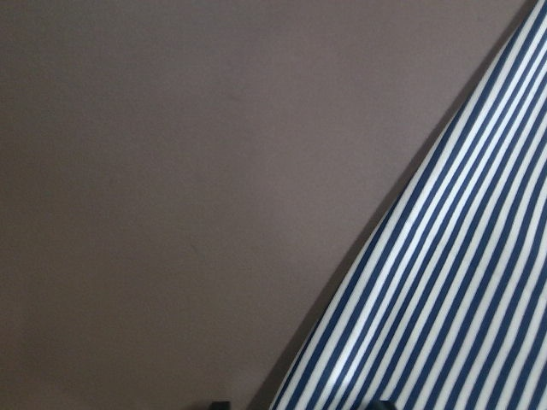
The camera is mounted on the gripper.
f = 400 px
Q1. Is the spot at pixel <249, 165> in excess of 22 centimetres from the lens? Yes or no?
A1. no

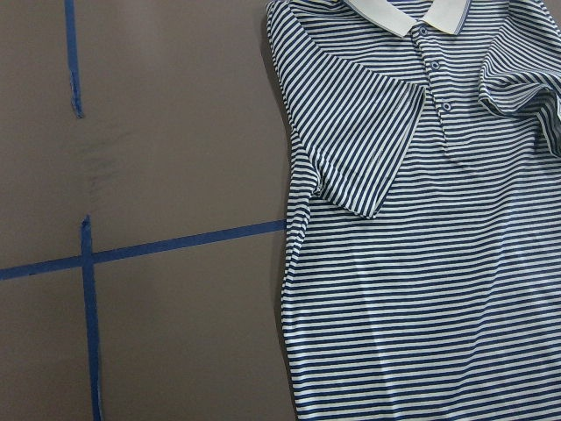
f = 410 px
Q2. Is the spot at pixel <110, 303> in excess of 70 centimetres from the lens? Yes or no?
A2. no

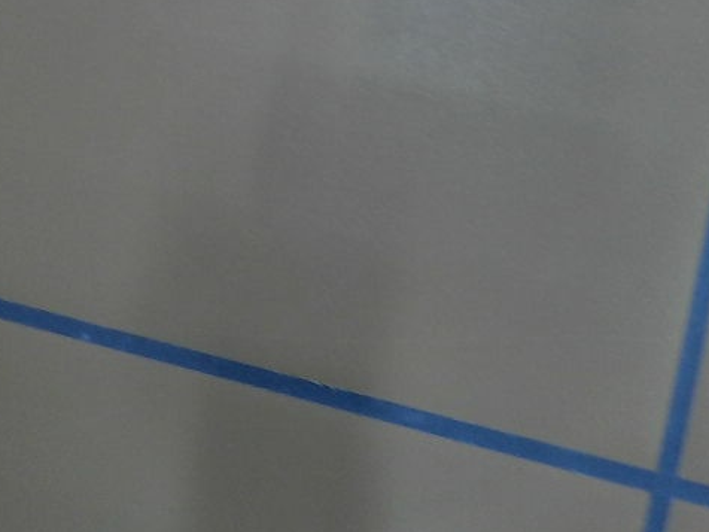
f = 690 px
Q3. Is the spot at pixel <64, 103> in excess of 20 centimetres from the lens? Yes or no?
A3. yes

